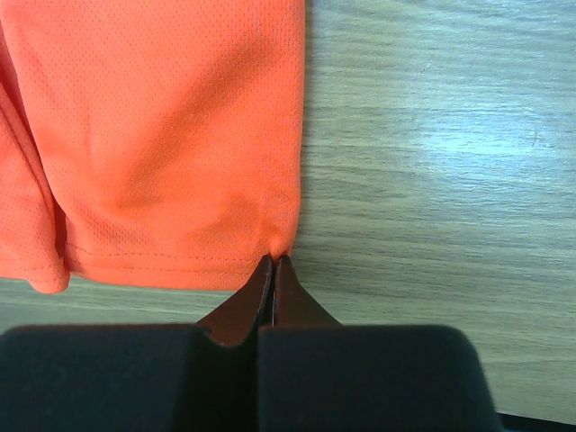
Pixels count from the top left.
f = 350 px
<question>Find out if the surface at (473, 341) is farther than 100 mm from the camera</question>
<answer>yep</answer>
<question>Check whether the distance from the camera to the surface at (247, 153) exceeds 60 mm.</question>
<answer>yep</answer>
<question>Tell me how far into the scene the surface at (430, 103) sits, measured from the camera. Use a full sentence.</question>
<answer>Seen from the camera, the surface at (430, 103) lies at a depth of 115 mm.</answer>
